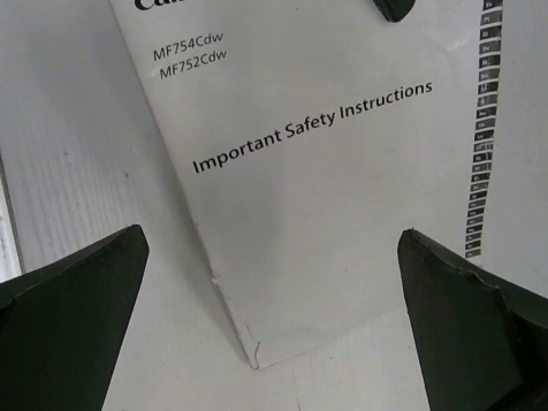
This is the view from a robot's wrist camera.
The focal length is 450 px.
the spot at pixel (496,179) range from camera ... 34.2 cm
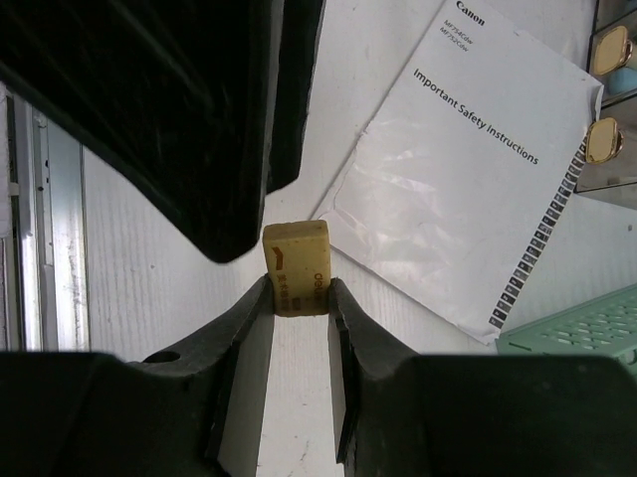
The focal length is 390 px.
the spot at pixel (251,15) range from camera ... 6.3 cm
